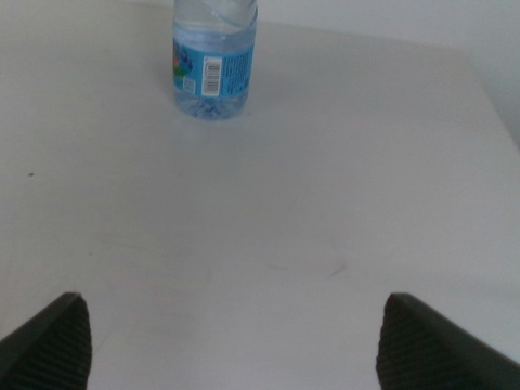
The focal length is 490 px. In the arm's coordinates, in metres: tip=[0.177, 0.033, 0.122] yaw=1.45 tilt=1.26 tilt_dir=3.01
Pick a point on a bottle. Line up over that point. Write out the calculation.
Bottle: at (212, 65)
Where the gripper would land: below the picture
Error right in the picture ≈ -0.006 m
Error up in the picture ≈ 0.274 m
Picture right, in the arm's axes = (cos(yaw), sin(yaw)) = (cos(1.45), sin(1.45)) = (0.121, 0.993)
Picture up, in the arm's axes = (-sin(yaw), cos(yaw)) = (-0.993, 0.121)
Move = error right × picture right + error up × picture up = -0.006 × (0.121, 0.993) + 0.274 × (-0.993, 0.121) = (-0.273, 0.027) m
Target = tip + move = (0.177, 0.033) + (-0.273, 0.027) = (-0.096, 0.060) m
Distance to move = √((-0.273)² + 0.027²) = 0.274 m
Lined up before moving (within 0.02 m)? 0.274 ≥ 0.02, so no
